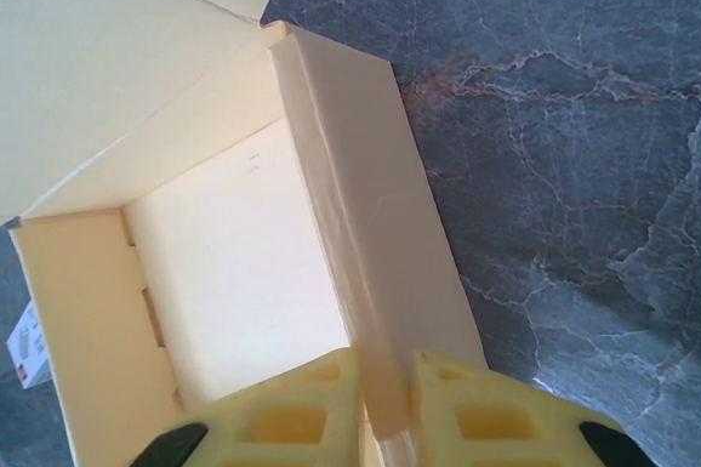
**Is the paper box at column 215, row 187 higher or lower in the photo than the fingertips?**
higher

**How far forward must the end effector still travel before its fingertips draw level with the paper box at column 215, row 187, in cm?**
8

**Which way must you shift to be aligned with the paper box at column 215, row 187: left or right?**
left

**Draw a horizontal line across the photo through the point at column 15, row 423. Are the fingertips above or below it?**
above

